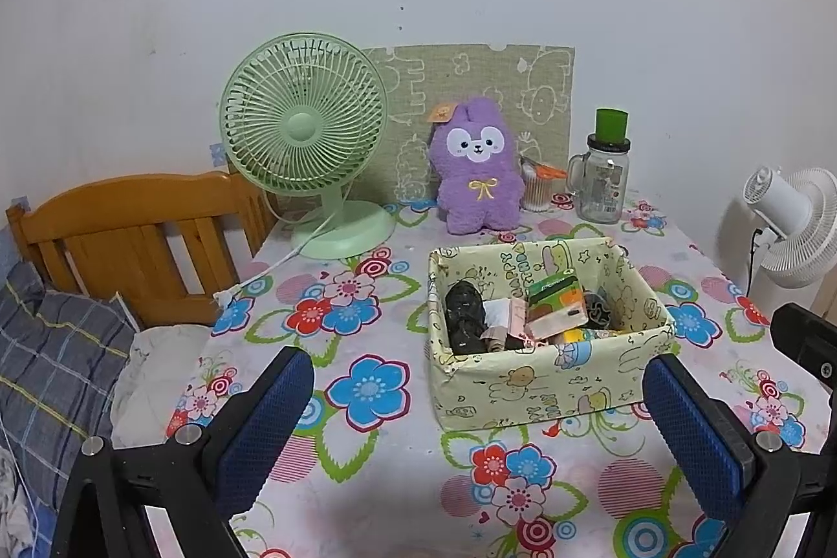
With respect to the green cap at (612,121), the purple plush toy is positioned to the left in the frame.
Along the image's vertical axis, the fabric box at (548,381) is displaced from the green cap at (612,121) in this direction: down.
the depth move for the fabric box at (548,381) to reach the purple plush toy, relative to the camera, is farther
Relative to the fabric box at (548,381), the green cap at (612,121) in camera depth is farther.
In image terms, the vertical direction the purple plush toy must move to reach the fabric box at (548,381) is down.
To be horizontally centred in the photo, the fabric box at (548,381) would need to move left.
